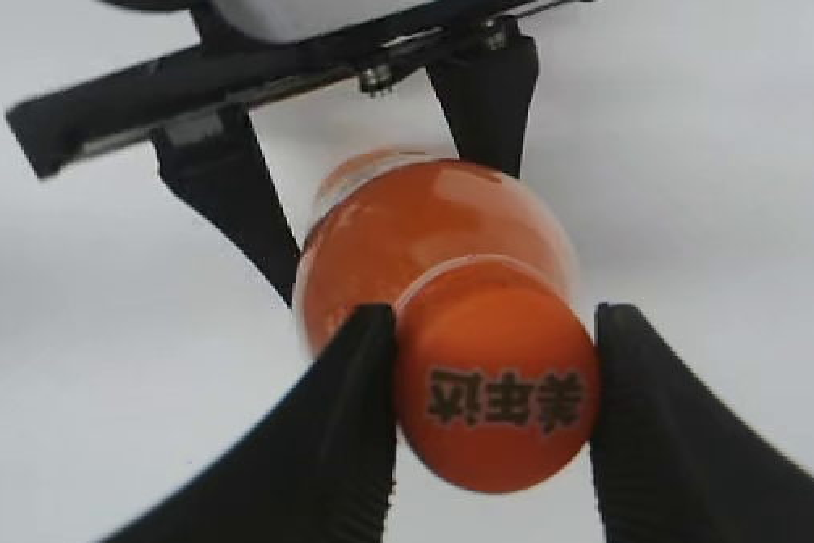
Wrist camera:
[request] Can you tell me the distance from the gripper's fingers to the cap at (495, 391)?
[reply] 0.6 inches.
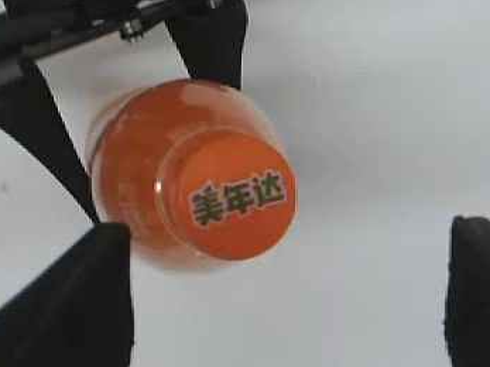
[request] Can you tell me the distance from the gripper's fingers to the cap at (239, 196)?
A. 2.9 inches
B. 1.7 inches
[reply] B
